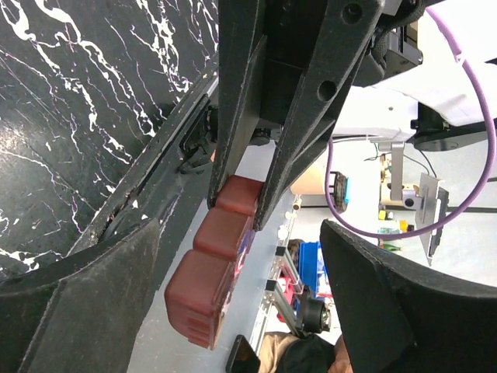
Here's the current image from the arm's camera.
The true width of the red-brown pill box @ column 199, row 287 is 1.0 inches.
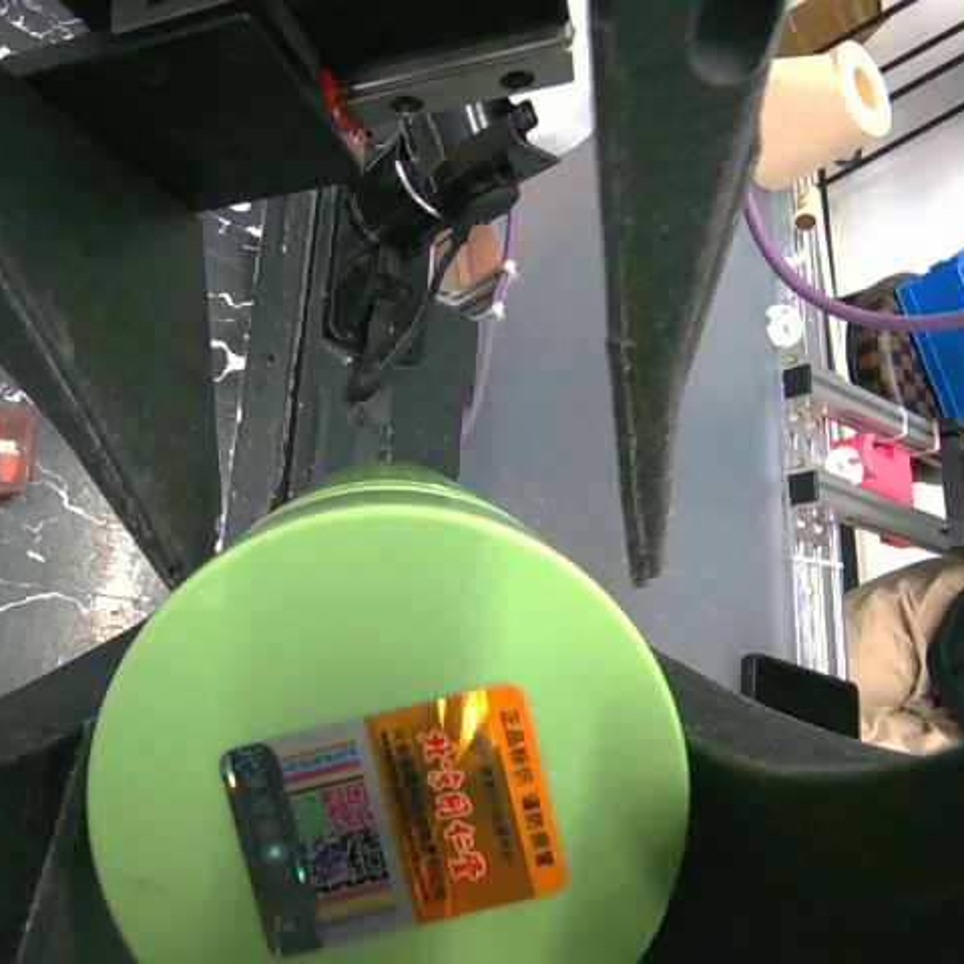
The true width of the sticker @ column 404, row 818 is 1.0 inches.
